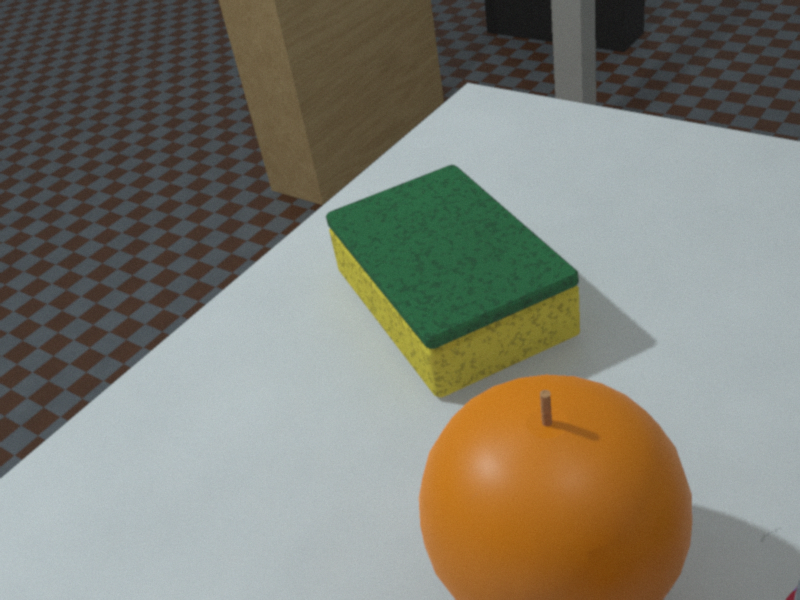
Input: The surface at column 770, row 521 and the sponge near column 454, row 278: which of them is farther from the lens?
Output: the sponge near column 454, row 278
Input: Identify the one closer to the camera: the surface at column 125, row 247 or the surface at column 422, row 270.
Output: the surface at column 422, row 270
Input: How far does the surface at column 401, row 330 lie from the point of view of this shot?
Output: 33.2 cm
